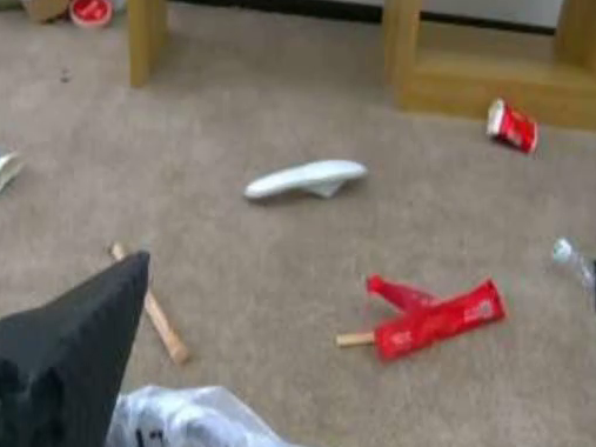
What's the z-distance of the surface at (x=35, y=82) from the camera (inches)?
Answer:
approx. 56.2 in
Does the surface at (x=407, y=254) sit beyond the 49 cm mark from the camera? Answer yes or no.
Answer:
yes
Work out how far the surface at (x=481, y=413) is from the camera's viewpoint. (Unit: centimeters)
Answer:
approx. 74.9 cm
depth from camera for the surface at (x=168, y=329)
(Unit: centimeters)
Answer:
approx. 80.9 cm
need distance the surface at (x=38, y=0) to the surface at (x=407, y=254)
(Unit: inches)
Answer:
approx. 50.3 in
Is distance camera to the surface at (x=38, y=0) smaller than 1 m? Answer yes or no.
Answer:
no
